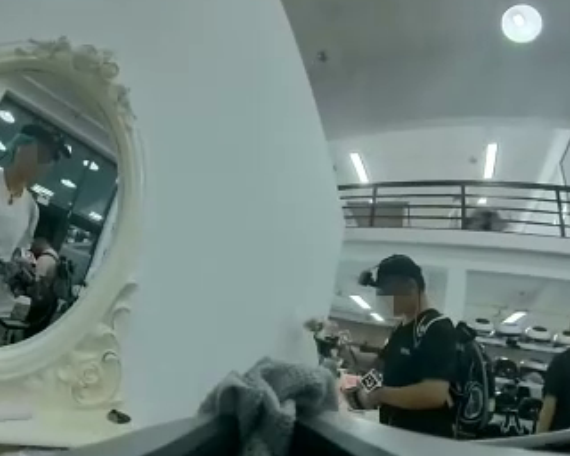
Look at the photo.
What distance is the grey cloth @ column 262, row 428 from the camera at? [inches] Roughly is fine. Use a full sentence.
In camera coordinates, the grey cloth @ column 262, row 428 has a depth of 3 in.

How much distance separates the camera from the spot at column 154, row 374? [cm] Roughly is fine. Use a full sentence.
The camera is separated from the spot at column 154, row 374 by 58 cm.

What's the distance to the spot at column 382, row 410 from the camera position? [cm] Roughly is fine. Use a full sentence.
Looking through the camera, the spot at column 382, row 410 is about 93 cm away.

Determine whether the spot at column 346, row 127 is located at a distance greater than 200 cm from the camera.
Yes

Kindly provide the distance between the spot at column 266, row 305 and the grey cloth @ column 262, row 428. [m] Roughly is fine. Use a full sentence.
Measured in 3D, the distance from the spot at column 266, row 305 to the grey cloth @ column 262, row 428 is 1.01 m.

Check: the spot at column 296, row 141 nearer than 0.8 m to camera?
No

